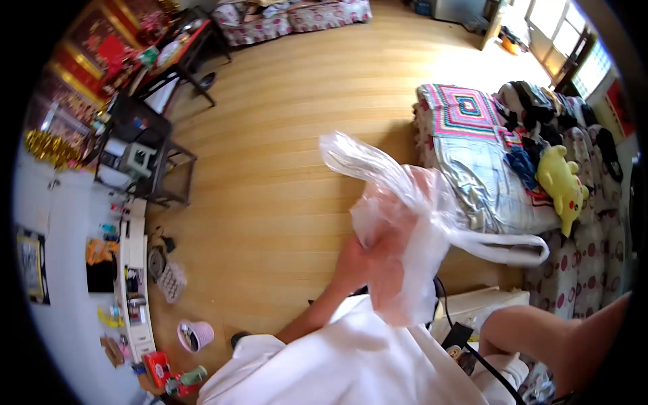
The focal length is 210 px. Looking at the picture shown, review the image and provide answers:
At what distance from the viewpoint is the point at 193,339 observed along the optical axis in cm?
120.1

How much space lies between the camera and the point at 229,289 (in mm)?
1460

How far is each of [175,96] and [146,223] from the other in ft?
6.038

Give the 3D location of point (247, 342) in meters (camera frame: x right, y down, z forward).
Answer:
(-0.153, 0.257, 0.306)

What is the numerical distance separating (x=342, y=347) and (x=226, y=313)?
5.389 ft

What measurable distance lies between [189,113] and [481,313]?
319.6 cm

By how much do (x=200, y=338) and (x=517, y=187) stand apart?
2529mm

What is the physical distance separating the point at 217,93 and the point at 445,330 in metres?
2.925

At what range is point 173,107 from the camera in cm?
198.5

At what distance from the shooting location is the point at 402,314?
0.291m

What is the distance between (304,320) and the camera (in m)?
0.320

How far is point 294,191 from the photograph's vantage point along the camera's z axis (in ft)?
5.180

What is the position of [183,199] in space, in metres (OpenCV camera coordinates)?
(-1.420, -0.053, 1.675)

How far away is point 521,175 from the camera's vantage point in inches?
33.15

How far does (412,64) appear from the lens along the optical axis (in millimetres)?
1671

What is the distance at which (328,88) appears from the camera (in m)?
1.762

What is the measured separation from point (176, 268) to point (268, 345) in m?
1.948

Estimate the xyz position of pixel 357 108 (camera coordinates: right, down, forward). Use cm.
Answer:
(25.8, -87.1, 170.6)
